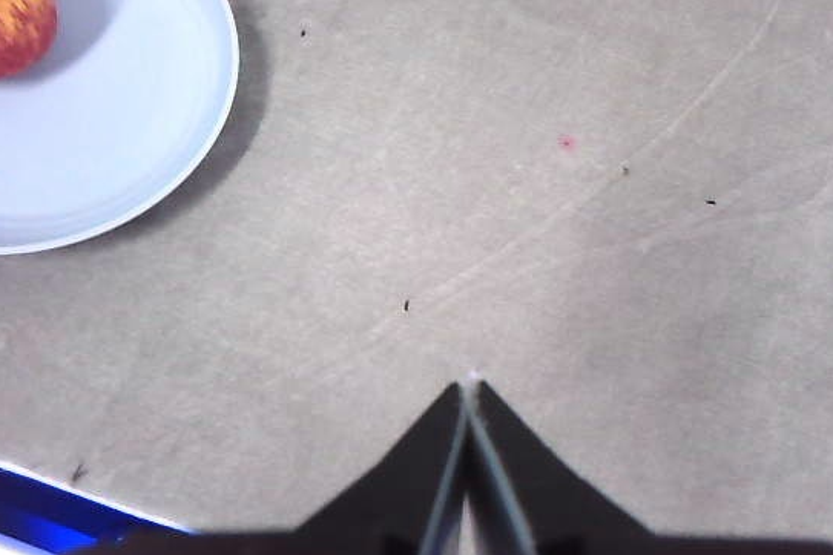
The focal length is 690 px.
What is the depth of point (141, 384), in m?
0.322
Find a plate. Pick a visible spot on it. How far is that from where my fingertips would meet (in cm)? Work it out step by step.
Where the fingertips would meet: pixel (470, 399), depth ≈ 13.4 cm
Plate: pixel (105, 131), depth ≈ 35.1 cm
Ahead = object depth - fingertip depth = 35.1 - 13.4 = 21.7 cm
Right of the fingertips ≈ -18.5 cm
Down from the fingertips ≈ -9.4 cm
Straight-line distance = √(ahead² + right² + down²) = √(21.7² + (-18.5)² + (-9.4)²) = 30.0 cm
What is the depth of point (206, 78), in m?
0.363
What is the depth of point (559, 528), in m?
0.080
